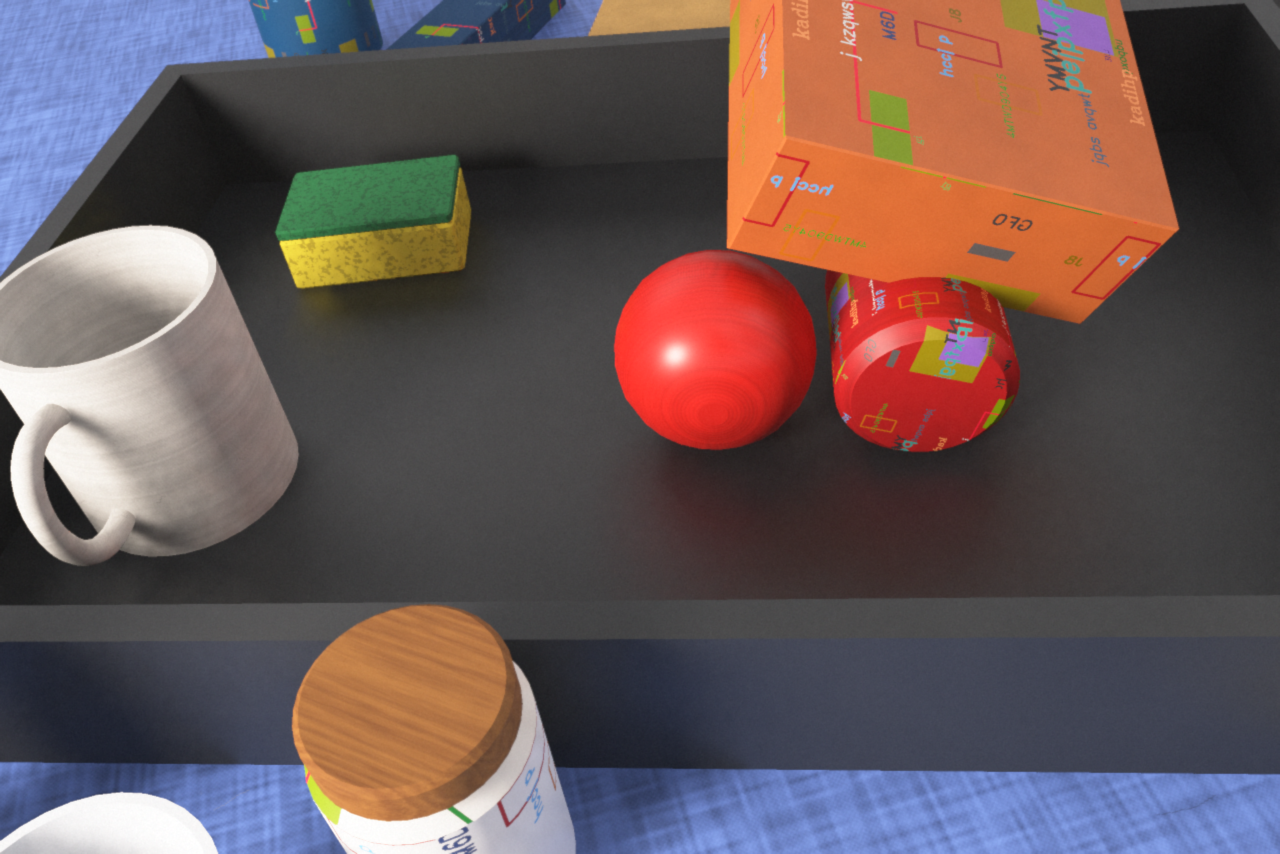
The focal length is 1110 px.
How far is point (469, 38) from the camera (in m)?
0.72
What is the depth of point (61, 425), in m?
0.41
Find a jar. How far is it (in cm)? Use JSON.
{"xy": [919, 359], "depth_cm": 42.3}
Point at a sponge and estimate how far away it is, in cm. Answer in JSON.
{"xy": [376, 222], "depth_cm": 56.7}
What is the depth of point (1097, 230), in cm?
40.6
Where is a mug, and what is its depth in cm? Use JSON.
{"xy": [146, 409], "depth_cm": 41.6}
